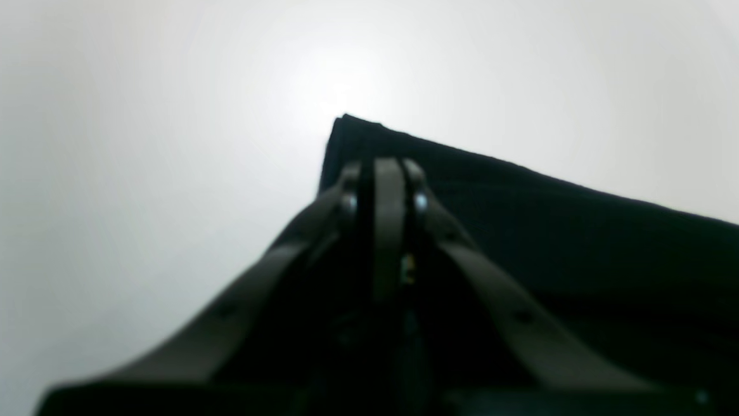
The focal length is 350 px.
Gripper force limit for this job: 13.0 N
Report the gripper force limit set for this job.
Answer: 13.0 N
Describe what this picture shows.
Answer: A dark gripper is seen close up against a black, fabric-like item with a corner and a straight edge, on a plain pale surface.
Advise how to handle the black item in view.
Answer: Grip it gently near its corner or edge, and move slowly, since it looks like soft fabric.
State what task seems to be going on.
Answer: The gripper seems to be handling a black, cloth-like item, though the exact goal isn't clear.
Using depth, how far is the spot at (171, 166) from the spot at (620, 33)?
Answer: 248 mm
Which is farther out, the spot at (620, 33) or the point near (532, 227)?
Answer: the spot at (620, 33)
